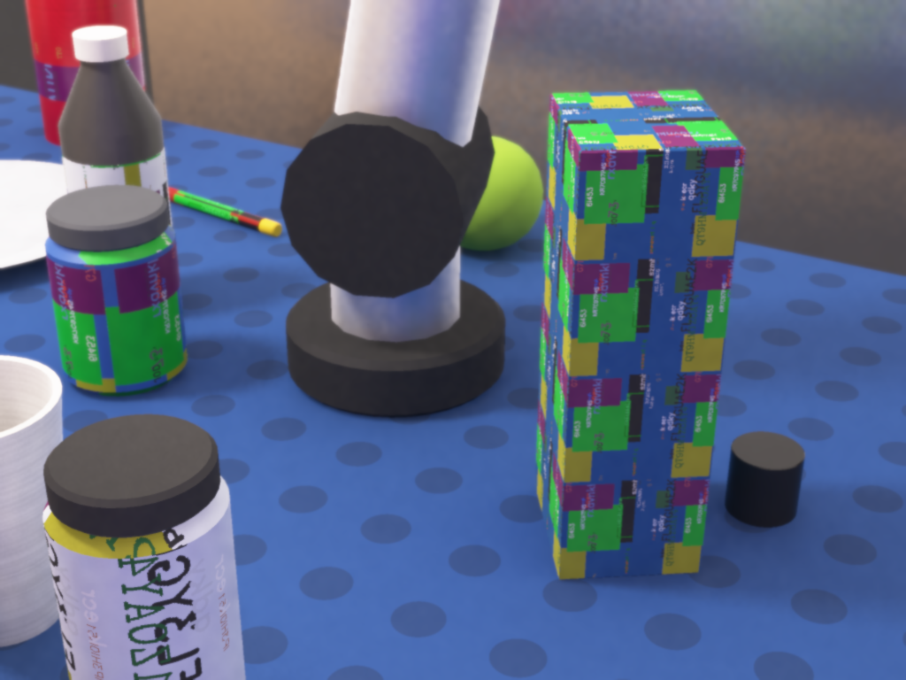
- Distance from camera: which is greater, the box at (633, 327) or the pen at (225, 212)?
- The pen.
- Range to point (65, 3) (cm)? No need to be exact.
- 106 centimeters.
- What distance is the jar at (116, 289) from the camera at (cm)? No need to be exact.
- 71 centimeters.
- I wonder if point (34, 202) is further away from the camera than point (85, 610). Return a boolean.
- True
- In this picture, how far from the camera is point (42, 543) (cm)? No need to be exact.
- 54 centimeters.
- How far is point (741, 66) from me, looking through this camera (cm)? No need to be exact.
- 120 centimeters.
